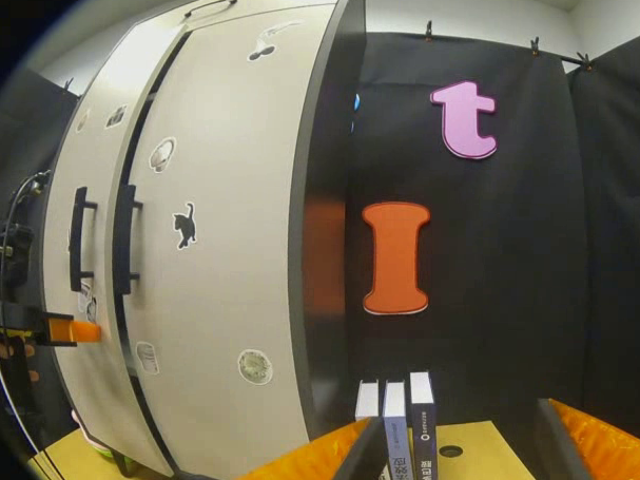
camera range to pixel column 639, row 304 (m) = 0.53
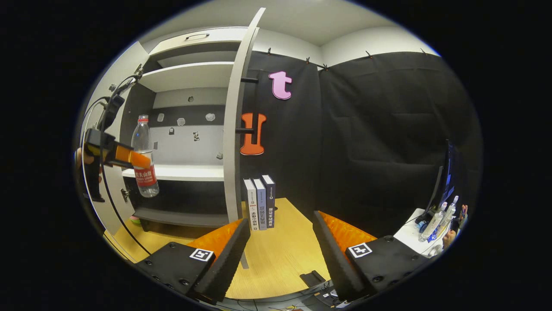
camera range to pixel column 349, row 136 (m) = 0.90
